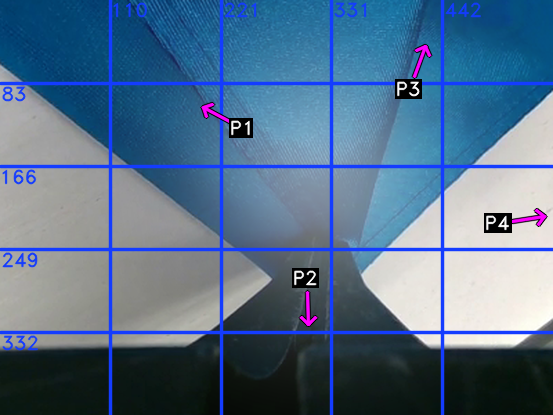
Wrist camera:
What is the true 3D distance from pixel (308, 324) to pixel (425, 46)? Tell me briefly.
Around 80 mm.
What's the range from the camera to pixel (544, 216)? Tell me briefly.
Looks like 195 mm.
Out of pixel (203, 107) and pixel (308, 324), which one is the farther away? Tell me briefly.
Pixel (203, 107).
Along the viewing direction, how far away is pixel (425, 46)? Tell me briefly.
Around 131 mm.
